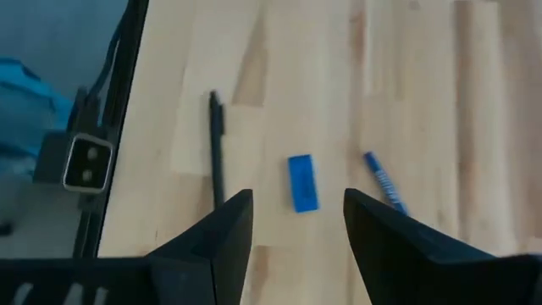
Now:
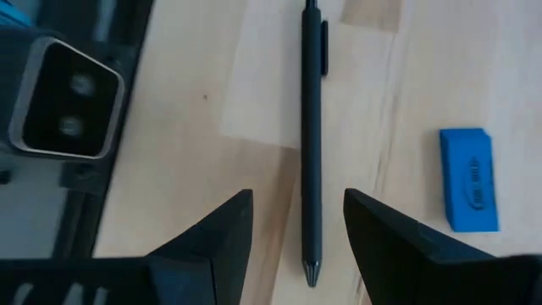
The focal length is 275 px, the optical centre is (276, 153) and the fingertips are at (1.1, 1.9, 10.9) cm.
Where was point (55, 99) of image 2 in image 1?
[79, 163]
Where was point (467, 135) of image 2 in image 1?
[300, 159]
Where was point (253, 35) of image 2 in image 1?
[183, 114]
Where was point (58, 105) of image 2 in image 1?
[81, 165]
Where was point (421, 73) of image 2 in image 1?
[276, 127]
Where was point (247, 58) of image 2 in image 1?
[181, 128]
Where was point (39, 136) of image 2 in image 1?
[72, 181]
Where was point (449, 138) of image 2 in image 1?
[291, 161]
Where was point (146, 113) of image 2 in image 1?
[126, 163]
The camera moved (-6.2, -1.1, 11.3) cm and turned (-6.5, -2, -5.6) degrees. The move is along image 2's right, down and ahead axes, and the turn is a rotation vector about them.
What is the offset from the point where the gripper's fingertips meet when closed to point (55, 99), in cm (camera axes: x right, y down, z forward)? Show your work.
In image 1: (79, 163)
Lens distortion: small, but there's too little parallax to triangulate reliably
Depth ≈ 10.2 cm
Right of the camera = (x - centre x) · depth / focal length = (55 - 276) · 10.2 / 275 = -8.2 cm
Down from the camera = (y - centre y) · depth / focal length = (99 - 153) · 10.2 / 275 = -2.0 cm
Offset = (right, down, depth) - fingertips = (-8.2, -2.0, 10.2) - (1.1, 1.9, 10.9) = (-9.3, -3.9, -0.7) cm
Between the fingers? no
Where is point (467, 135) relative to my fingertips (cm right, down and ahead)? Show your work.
In image 1: (300, 159)
Lens distortion: small
Corrected for the turn = (300, 159) rotated by (6.5, 2, 5.6) degrees = (311, 131)
Parallax in x = 311 - 467 = -156 px
Pixels from centre = 311 - 276 = 35 px
Depth = (focal length · move right - pixels from centre · move ahead) / parallax = (275 · (-6.2) - 35 · 11.3) / (-156) = (-1705 - 395.5) / (-156) = -2100.5 / (-156) = 13.5 cm
Right of the camera = (x - centre x) · depth / focal length = (467 - 276) · 13.5 / 275 = 9.4 cm
Down from the camera = (y - centre y) · depth / focal length = (135 - 153) · 13.5 / 275 = -0.9 cm
Offset = (right, down, depth) - fingertips = (9.4, -0.9, 13.5) - (1.1, 1.9, 10.9) = (8.3, -2.8, 2.6) cm
Between the fingers? no
